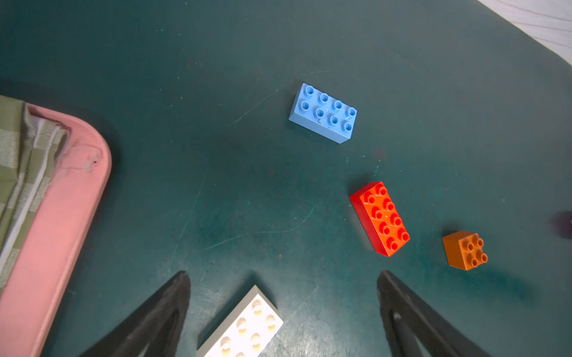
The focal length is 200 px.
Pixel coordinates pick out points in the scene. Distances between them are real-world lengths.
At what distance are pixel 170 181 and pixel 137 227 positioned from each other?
1.60 inches

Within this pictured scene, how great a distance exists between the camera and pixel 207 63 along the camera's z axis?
191 millimetres

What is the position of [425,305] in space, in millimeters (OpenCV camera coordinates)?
(52, 45, 73)

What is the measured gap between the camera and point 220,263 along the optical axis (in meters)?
0.171

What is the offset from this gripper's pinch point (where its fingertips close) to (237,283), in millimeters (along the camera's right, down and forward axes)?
(-40, 38, 77)

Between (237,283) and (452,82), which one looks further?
(452,82)

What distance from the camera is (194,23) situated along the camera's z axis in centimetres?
19.4

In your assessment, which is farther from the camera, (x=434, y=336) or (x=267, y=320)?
(x=267, y=320)

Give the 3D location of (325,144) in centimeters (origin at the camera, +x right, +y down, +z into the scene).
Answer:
(4.4, -3.0, 21.2)

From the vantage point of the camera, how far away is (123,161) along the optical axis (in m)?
0.163

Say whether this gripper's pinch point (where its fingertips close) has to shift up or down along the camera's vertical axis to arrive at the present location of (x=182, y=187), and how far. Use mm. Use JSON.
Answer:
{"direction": "up", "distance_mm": 40}

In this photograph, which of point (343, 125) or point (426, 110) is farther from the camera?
point (426, 110)

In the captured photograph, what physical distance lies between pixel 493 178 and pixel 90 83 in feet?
1.525

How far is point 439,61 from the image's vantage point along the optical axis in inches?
10.88

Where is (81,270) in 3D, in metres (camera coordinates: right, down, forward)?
(-0.148, 0.066, 0.146)

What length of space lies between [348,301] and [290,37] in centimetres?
26.4

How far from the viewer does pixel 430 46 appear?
0.276 m

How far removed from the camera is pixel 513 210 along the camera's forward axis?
27.4cm

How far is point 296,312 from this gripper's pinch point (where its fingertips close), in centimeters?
11.0

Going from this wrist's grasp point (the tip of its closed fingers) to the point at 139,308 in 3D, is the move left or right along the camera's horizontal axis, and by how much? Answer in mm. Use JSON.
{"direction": "left", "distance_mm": 51}

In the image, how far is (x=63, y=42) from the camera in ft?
0.535

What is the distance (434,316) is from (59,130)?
0.241 metres

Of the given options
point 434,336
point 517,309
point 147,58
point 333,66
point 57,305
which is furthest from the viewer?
point 517,309

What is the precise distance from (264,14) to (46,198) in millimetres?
242

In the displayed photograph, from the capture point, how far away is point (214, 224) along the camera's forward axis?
0.570ft

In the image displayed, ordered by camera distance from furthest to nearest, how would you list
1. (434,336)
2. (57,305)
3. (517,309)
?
(517,309) > (57,305) > (434,336)

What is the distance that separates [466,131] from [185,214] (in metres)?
0.357
